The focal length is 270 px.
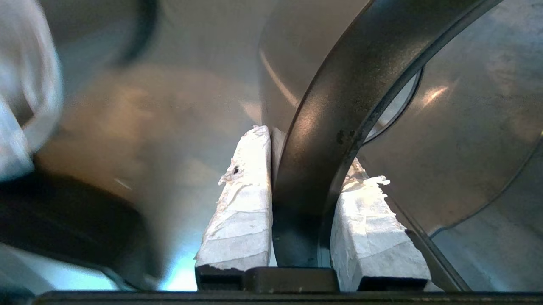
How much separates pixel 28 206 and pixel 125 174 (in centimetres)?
17.9

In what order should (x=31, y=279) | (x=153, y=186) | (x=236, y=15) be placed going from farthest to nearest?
(x=153, y=186) → (x=236, y=15) → (x=31, y=279)

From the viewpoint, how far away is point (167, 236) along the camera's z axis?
0.696 metres

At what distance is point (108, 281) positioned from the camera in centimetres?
45.2

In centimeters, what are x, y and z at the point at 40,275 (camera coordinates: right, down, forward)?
(-33.1, 17.4, 38.3)

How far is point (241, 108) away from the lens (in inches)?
22.86

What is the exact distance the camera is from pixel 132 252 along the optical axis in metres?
0.556

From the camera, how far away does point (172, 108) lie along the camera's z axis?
547 millimetres

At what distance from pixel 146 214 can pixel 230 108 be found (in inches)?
13.05

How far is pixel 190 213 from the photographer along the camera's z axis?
2.226ft

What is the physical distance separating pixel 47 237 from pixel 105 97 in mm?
253

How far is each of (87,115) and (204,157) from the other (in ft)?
0.775

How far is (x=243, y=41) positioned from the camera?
0.513 metres

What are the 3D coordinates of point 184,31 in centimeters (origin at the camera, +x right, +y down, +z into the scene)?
(-15.9, -21.4, 48.3)

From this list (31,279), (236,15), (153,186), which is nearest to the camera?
(31,279)

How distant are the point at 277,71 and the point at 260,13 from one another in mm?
112

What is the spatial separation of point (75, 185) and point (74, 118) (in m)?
0.148

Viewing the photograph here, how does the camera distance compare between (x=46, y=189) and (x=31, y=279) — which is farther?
(x=46, y=189)

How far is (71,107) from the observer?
0.503 metres

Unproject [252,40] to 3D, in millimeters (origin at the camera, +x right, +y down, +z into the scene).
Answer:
(-42, -211, 515)

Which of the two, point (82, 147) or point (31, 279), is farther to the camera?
point (82, 147)

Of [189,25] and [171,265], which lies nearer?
[189,25]

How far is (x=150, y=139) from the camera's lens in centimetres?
56.9
